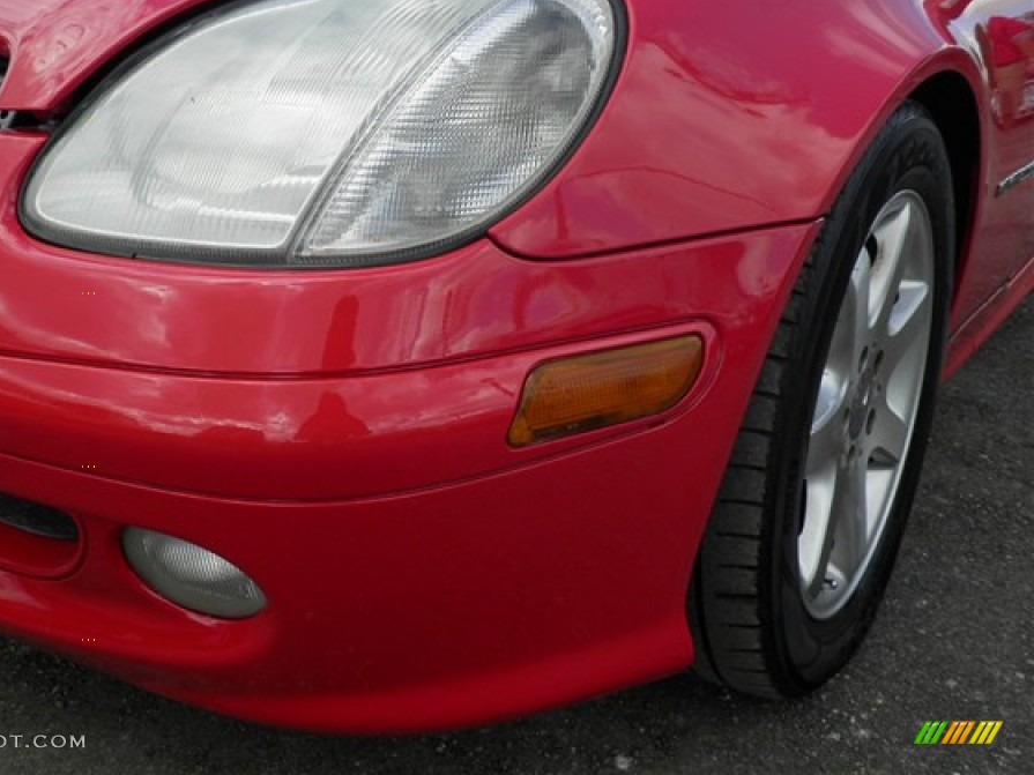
**Could you tell me the width of the tire @ x=831, y=430?**
It measures about 0.18 m.

**I'm wondering how far the black tire sidewall @ x=817, y=332 is from the headlight lens @ x=335, y=123.**
Estimated: 0.48 m.

**How much does the tire @ x=831, y=430 measure along its longest side?**
0.60 m or so.

**Distance from camera: which is greater, the headlight lens @ x=335, y=123 or the five-spoke wheel rim @ x=868, y=407?**
The five-spoke wheel rim is more distant.

**The black tire sidewall @ x=817, y=332: how long?**
Somewhere around 0.58 m.

**Looking at this picture, how long is the five-spoke wheel rim @ x=868, y=407?**
Approximately 0.45 m.

